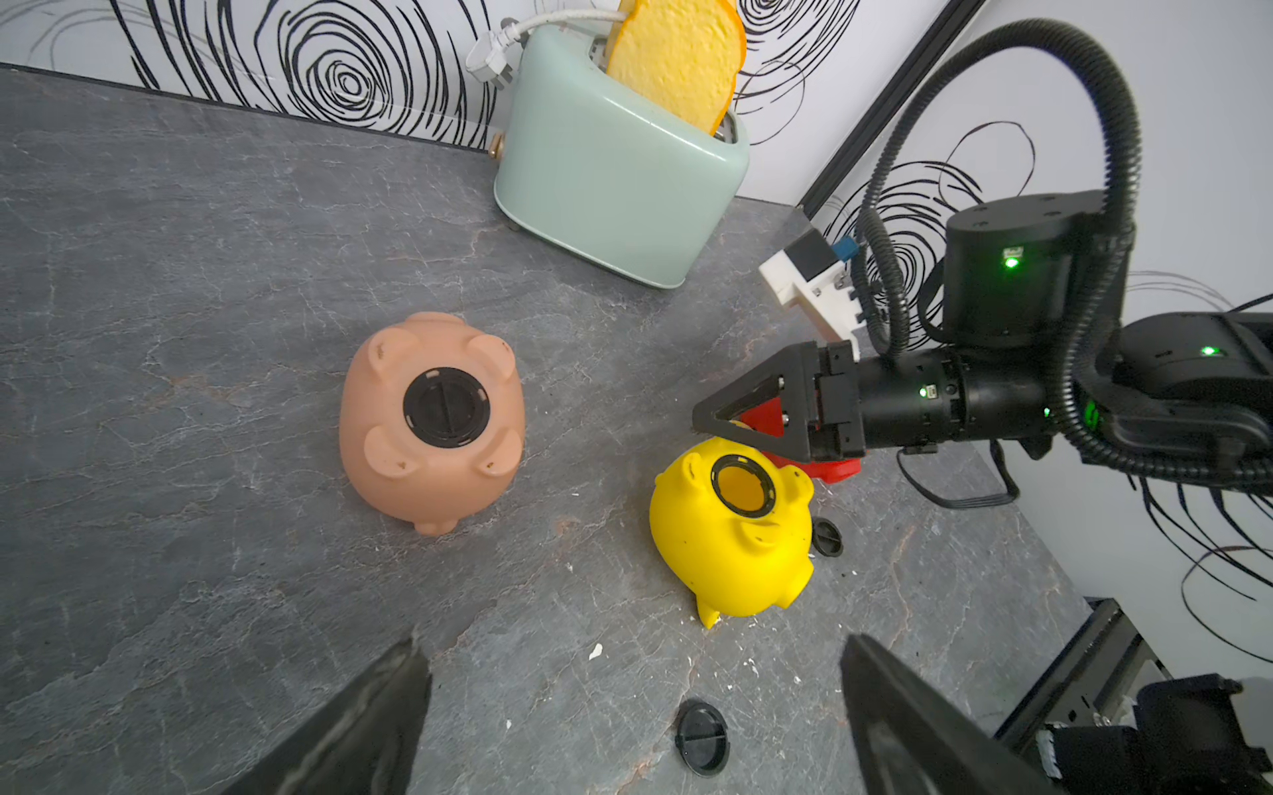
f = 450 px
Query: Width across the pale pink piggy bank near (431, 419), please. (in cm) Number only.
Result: 9.8
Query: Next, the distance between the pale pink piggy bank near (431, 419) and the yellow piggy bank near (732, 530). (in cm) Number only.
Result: 18.7
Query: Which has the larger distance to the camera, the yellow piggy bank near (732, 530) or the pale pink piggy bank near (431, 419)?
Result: yellow piggy bank
